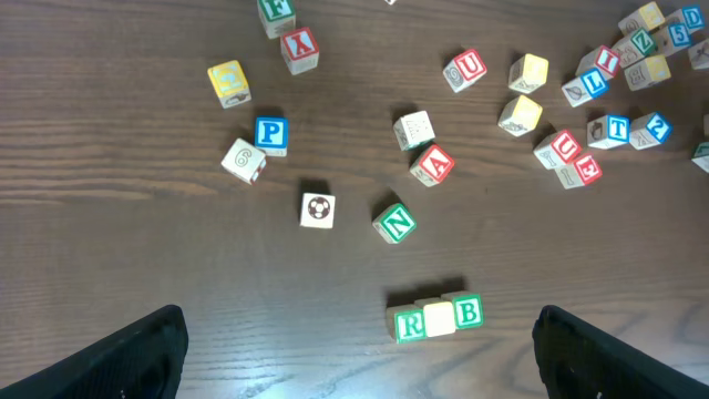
How far must the end effector move forward until its tips are level with the red-lettered cube seen at x=434, y=164? Roughly is fine.
Answer:
About 275 mm, forward only.
left or right of the jaws: the green-edged cube seen at x=394, y=223
Answer:
Right, as far as I can tell.
Would the gripper still be short of the green-edged cube seen at x=394, y=223 after advancing 150 mm in the direction it points?
Answer:
Yes
how much left or right till im lined up with the red-lettered cube seen at x=434, y=164
Roughly is fine.
Answer:
That's 79 mm to the right.
